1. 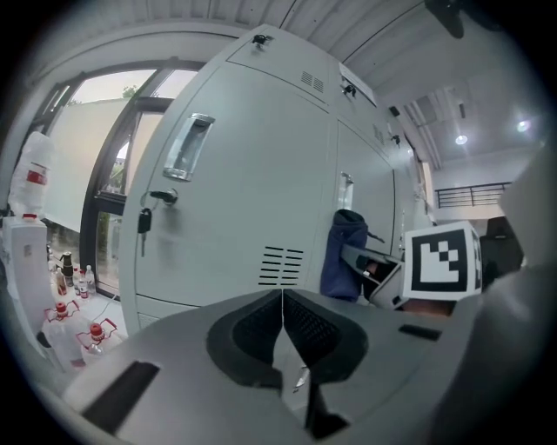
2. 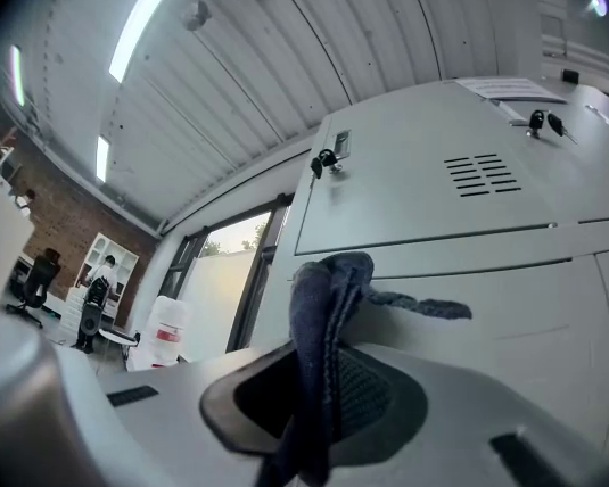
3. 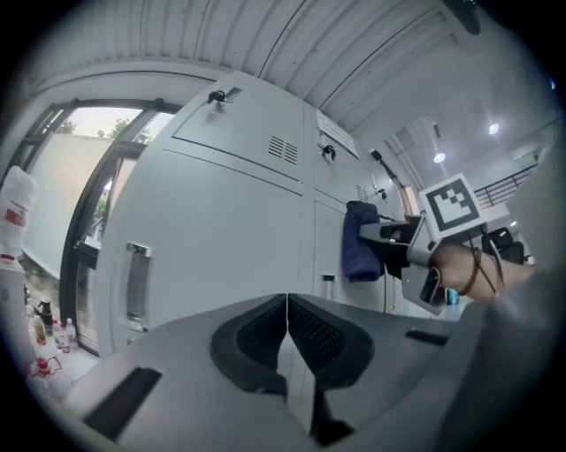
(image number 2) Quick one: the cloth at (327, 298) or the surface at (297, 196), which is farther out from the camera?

the surface at (297, 196)

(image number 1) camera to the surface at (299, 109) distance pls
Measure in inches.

8.5 inches

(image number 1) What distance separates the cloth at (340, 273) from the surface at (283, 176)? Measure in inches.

7.4 inches

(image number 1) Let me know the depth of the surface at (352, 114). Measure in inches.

11.4 inches

